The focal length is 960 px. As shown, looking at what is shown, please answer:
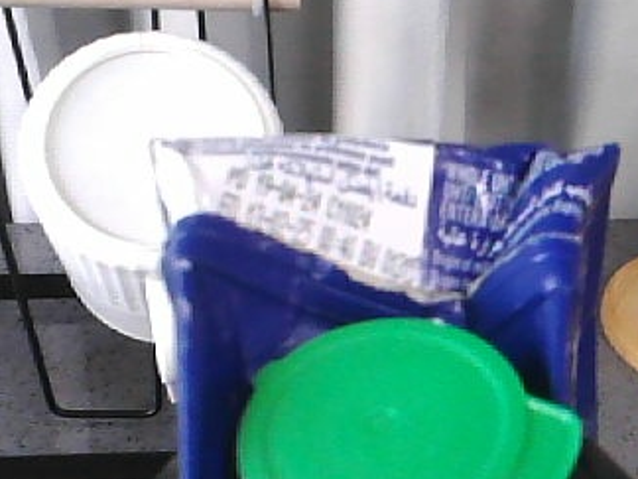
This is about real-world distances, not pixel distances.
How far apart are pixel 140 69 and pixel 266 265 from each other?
204 millimetres

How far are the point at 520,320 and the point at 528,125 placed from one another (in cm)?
44.8

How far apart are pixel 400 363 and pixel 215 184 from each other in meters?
0.03

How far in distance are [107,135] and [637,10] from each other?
12.69 inches

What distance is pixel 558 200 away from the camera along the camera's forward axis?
0.336ft

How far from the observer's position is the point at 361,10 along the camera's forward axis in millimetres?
468

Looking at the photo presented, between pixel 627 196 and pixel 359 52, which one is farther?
pixel 627 196

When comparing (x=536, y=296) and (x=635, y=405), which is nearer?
(x=536, y=296)

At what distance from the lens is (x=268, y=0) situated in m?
0.34

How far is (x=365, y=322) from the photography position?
103mm

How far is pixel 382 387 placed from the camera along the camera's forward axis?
93mm

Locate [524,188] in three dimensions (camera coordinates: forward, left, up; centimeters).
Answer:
(10.6, -2.3, 0.6)

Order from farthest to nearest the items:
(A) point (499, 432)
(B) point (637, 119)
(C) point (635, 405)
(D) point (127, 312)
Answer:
1. (B) point (637, 119)
2. (C) point (635, 405)
3. (D) point (127, 312)
4. (A) point (499, 432)

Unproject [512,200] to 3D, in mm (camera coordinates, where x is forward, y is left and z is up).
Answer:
(107, -22, 4)

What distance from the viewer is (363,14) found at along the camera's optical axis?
46.9cm

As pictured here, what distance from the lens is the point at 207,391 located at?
94mm

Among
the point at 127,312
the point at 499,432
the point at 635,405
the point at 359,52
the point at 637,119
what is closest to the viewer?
the point at 499,432

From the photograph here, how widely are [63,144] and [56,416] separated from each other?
6.24 inches

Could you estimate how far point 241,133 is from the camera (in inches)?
11.55

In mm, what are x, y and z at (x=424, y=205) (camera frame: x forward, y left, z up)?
(106, -12, 4)

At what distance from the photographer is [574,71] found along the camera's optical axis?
0.52 meters
